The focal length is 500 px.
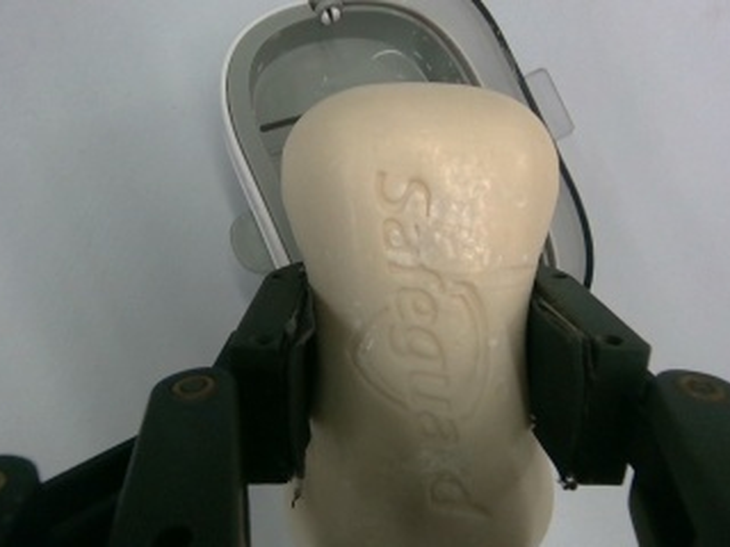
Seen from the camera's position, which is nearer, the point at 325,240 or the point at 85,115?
the point at 325,240

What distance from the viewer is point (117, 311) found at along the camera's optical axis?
0.600 ft

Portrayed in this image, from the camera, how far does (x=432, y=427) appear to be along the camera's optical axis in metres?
0.08

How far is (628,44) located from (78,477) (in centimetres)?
24.0

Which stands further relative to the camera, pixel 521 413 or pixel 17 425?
pixel 17 425

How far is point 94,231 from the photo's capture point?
0.608 feet

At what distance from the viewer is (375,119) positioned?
0.08m

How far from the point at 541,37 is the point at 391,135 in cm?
16.1

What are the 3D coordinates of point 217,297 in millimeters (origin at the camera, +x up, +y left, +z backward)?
(-9, 55, -185)

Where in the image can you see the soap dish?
(256, 103)

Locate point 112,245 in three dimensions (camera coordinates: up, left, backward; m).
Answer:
(0.011, 0.094, -0.185)

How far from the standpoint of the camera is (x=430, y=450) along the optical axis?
8.1 centimetres

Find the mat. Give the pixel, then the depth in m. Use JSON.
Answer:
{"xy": [37, 172], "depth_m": 0.186}

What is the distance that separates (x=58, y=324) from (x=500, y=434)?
6.58 inches

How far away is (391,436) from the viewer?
0.08 m

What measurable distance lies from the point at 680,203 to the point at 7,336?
0.27 metres

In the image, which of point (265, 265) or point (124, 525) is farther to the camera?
point (265, 265)

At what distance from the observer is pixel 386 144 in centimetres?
8.0

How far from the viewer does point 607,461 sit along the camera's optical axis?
74 millimetres
